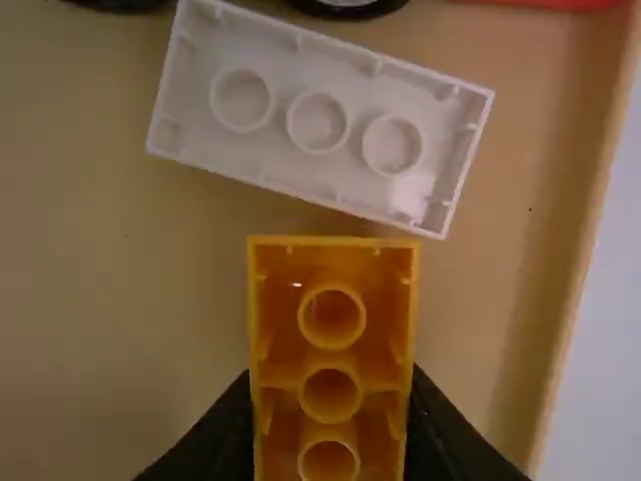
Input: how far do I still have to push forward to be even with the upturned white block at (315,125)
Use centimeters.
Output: 1.2 cm
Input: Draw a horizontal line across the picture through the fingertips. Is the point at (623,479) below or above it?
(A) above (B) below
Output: (B)
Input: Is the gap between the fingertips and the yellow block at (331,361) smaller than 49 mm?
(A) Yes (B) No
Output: (A)
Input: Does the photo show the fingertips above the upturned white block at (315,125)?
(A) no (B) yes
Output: (A)
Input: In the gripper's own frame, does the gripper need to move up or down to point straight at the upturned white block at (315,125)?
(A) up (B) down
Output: (A)
